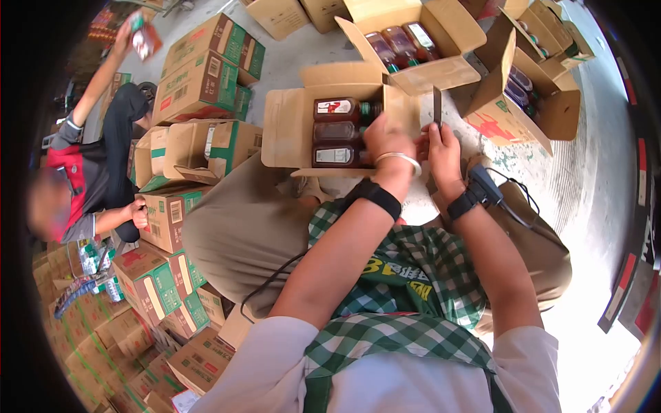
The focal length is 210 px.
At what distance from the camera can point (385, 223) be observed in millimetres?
272

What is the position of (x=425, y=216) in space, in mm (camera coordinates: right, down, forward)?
(271, -13, 702)

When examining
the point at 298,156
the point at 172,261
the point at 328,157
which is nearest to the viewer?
the point at 298,156

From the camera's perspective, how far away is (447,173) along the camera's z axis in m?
0.30

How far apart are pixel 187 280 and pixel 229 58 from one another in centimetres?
80.8

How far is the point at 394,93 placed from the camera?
36.4cm

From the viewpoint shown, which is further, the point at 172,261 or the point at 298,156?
the point at 172,261

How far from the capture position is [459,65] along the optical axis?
0.30 m

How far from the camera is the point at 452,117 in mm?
606

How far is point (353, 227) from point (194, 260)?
0.31 m

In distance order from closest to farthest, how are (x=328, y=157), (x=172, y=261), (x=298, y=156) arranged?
1. (x=298, y=156)
2. (x=328, y=157)
3. (x=172, y=261)

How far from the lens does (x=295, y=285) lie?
0.24 metres

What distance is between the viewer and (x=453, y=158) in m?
0.30

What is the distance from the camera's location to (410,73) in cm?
33.2

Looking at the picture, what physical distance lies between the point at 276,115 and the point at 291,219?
0.757 ft

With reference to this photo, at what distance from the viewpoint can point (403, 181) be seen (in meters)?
0.27

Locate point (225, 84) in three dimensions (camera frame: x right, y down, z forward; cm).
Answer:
(-39.1, -43.7, 49.3)

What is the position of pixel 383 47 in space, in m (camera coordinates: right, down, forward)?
(0.090, -0.427, 0.389)

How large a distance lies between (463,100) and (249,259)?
805 mm

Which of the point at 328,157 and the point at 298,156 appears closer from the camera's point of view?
the point at 298,156

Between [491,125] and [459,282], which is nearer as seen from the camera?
[459,282]

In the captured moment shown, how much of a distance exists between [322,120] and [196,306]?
3.168ft

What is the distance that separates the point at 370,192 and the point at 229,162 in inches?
15.06
